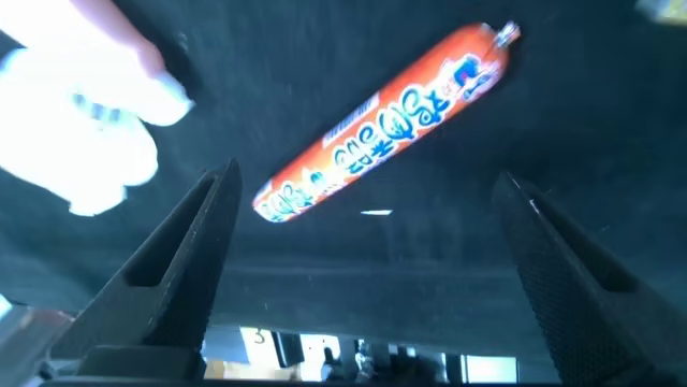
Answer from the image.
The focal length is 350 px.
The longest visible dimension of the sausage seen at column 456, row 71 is 167mm.
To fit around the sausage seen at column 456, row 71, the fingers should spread 27mm.
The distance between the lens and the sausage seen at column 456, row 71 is 133mm.
